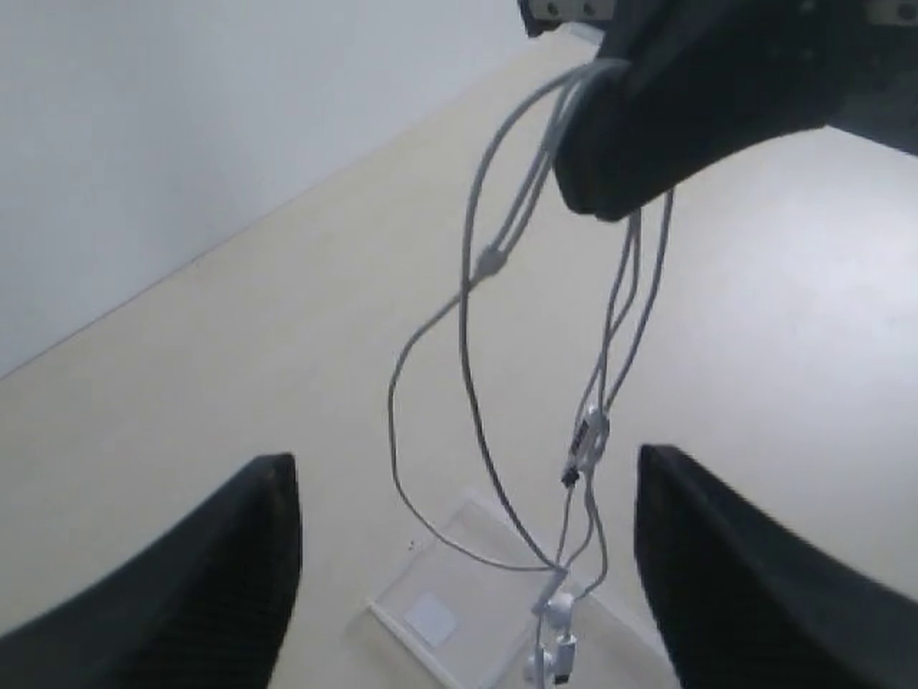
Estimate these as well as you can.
> Advance the TCP 19 cm along its approach direction: would it remain short of the case at pixel x=445, y=609?
yes
> what sideways move puts the gripper in line with the case at pixel x=445, y=609? Round it.
Roughly 1 cm left.
> Check the wrist cam and decide if the hand goes up or down to aim at the case at pixel x=445, y=609.
Nudge it down.
